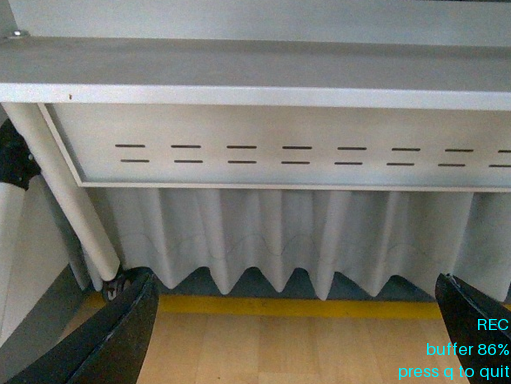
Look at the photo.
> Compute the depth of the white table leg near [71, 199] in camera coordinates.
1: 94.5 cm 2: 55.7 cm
2
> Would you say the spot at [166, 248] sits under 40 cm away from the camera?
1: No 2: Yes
1
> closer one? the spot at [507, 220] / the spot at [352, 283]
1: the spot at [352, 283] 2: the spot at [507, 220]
2
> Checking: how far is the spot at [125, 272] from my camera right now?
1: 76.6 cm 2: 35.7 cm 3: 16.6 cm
1
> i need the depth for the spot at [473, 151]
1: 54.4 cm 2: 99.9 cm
1
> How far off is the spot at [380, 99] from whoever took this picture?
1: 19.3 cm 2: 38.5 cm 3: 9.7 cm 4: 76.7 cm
2
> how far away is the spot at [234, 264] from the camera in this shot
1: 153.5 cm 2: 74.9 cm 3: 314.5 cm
2
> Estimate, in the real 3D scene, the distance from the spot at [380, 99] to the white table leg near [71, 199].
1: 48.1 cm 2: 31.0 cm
1
